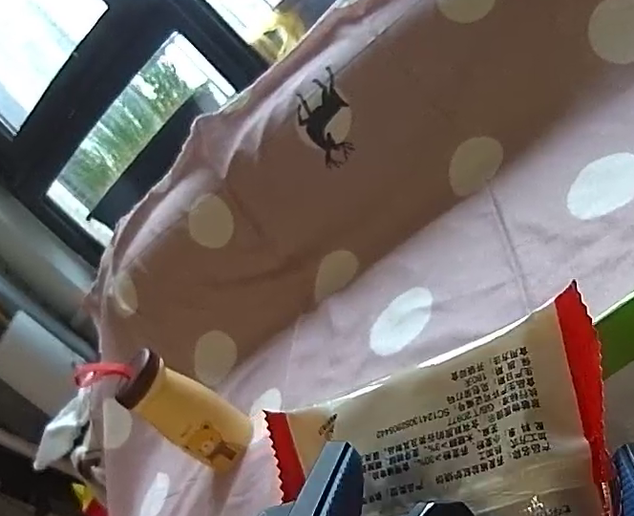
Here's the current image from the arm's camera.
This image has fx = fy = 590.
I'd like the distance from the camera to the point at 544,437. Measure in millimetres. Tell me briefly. 104 millimetres, roughly.
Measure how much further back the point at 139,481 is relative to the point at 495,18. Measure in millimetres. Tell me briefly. Looks like 165 millimetres.
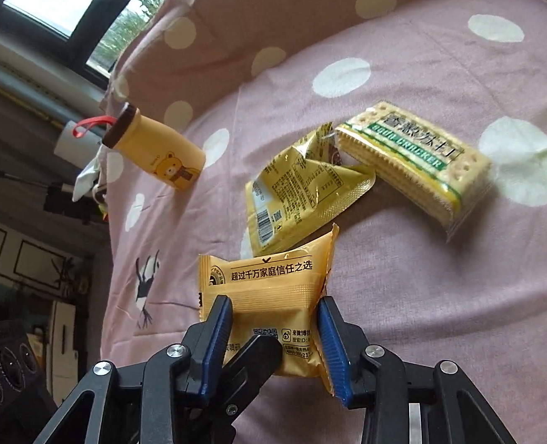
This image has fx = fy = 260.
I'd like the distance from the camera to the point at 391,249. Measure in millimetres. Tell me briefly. 144 millimetres, roughly.
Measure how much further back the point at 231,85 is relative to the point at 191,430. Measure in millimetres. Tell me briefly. Looks like 328 millimetres.
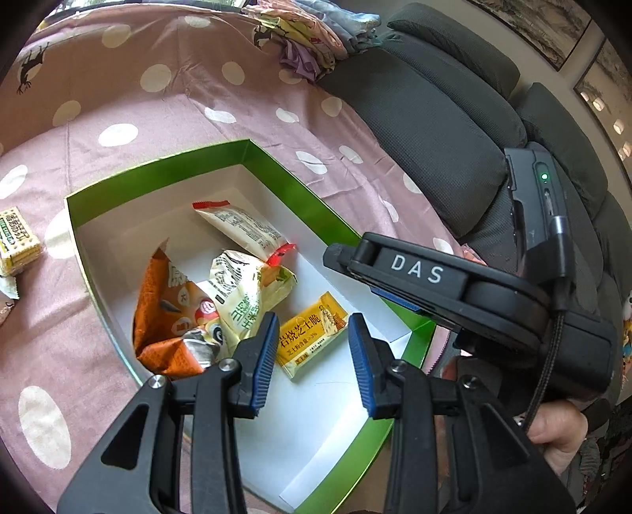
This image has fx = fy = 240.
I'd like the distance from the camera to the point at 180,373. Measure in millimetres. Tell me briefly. 96 millimetres, roughly.
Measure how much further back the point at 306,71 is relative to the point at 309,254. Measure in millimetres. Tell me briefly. Looks like 274 millimetres.
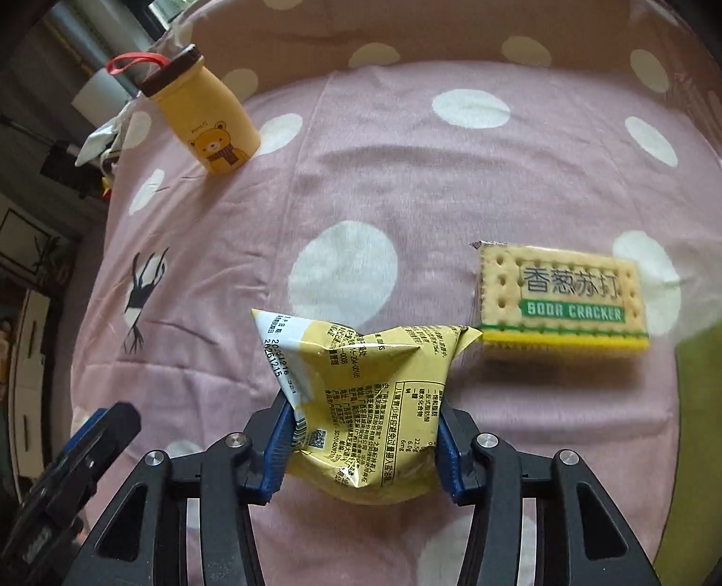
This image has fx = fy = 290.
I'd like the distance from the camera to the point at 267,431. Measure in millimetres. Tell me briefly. 82 millimetres, roughly.
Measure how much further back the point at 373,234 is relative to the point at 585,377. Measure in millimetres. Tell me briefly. Looks like 64 millimetres.
